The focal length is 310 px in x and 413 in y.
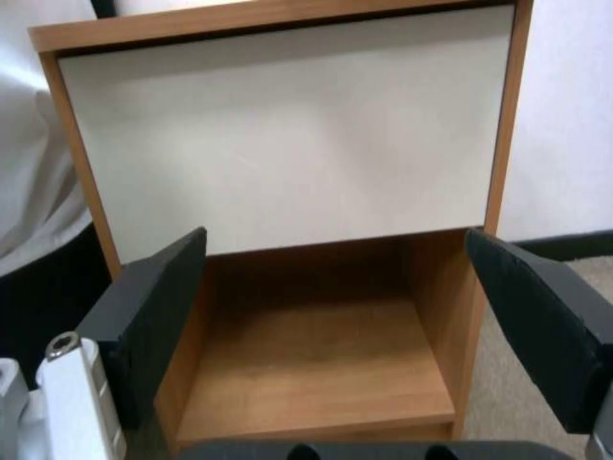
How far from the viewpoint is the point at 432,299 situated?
46.1 centimetres

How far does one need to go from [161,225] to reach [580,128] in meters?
0.750

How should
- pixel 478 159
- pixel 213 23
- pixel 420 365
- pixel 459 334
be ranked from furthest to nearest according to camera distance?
pixel 420 365 > pixel 459 334 > pixel 478 159 > pixel 213 23

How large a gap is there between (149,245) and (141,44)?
0.134 meters

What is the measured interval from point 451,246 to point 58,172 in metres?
0.447

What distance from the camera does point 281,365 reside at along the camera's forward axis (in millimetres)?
483

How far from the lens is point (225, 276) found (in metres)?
0.641

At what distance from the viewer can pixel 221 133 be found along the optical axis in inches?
10.14

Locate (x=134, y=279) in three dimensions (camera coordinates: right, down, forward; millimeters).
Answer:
(-51, 11, 92)

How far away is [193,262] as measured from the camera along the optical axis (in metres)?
0.114

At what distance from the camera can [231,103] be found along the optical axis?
24.9 cm

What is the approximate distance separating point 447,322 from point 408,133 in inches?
9.17

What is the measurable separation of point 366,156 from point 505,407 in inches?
17.01

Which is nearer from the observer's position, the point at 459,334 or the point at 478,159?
the point at 478,159

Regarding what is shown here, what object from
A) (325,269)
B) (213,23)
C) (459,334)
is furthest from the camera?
(325,269)

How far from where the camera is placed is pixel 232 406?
0.438m

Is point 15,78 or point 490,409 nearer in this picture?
point 15,78

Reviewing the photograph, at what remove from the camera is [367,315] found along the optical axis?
21.29 inches

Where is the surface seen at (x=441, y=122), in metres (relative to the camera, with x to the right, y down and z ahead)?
(0.112, -0.067, 0.259)

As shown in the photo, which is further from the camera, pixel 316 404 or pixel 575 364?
pixel 316 404

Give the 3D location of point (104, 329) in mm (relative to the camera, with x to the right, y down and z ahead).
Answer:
(-50, 18, 76)

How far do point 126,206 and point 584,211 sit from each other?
85.4 centimetres

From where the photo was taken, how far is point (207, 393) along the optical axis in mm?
456
